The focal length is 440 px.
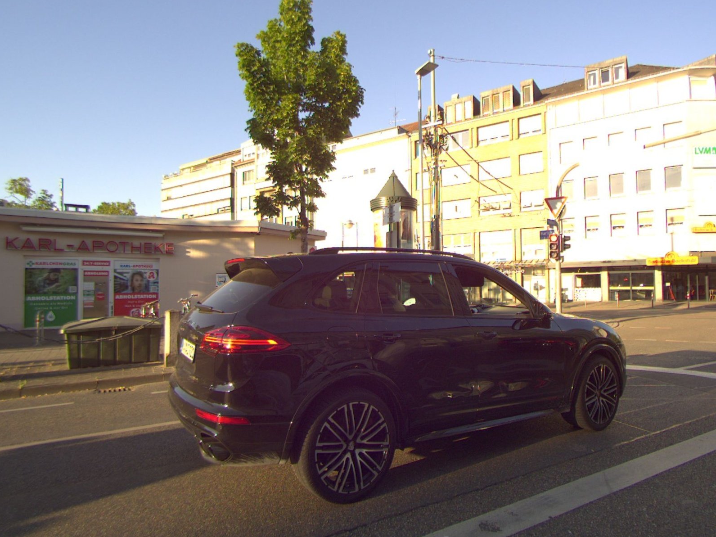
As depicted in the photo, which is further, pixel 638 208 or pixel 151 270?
pixel 638 208

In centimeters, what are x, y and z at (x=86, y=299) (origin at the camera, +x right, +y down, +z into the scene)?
(-997, 108, 1646)

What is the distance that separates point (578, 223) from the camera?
35825mm

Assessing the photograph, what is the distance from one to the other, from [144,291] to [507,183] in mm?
31796

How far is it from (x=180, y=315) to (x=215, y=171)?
209 ft

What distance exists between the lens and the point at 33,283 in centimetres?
1570

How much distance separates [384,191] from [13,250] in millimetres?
12823

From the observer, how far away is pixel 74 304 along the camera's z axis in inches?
641

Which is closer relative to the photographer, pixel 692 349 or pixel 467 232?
pixel 692 349

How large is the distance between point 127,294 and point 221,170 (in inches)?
1884

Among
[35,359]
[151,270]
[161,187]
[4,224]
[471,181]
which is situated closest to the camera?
[35,359]

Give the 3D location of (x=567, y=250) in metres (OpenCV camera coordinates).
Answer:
(17.32, -1.44, 36.20)

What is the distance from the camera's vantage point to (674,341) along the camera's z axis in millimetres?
10604

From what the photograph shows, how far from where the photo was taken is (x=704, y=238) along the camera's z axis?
31.5 m

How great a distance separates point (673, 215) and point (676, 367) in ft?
103

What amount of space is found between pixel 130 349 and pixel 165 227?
10.1 m

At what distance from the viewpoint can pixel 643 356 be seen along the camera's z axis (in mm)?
8445

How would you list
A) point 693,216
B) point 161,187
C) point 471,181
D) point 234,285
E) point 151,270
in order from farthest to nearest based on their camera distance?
point 161,187
point 471,181
point 693,216
point 151,270
point 234,285

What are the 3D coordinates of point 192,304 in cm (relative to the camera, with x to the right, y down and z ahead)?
(-119, 25, 322)

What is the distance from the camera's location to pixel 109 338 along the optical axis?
8.49 meters

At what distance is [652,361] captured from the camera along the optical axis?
7.74 meters

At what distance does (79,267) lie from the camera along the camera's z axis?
1640 centimetres
